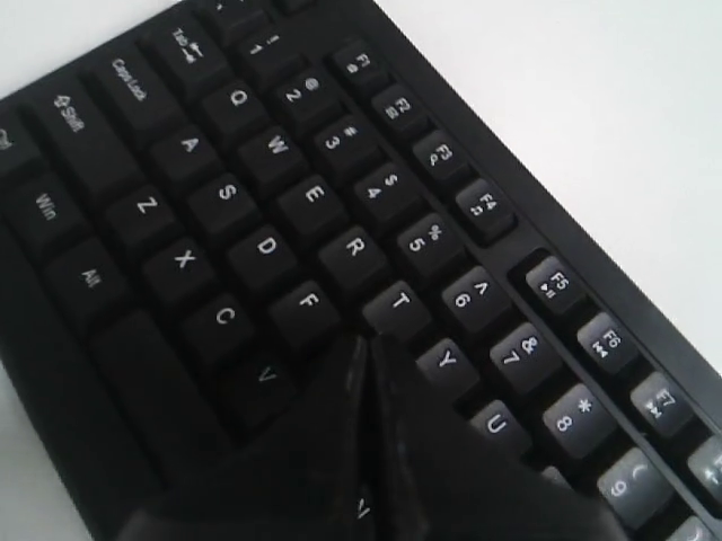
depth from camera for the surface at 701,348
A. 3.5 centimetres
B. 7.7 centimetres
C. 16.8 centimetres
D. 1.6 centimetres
C
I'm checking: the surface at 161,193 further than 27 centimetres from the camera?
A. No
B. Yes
A
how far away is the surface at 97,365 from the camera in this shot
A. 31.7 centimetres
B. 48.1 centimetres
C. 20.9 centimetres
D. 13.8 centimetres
D
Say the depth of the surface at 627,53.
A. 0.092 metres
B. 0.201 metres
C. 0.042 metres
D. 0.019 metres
B
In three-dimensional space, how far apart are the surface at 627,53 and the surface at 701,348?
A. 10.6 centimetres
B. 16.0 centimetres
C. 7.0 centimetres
A
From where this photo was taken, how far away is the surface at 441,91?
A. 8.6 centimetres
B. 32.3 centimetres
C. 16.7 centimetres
C
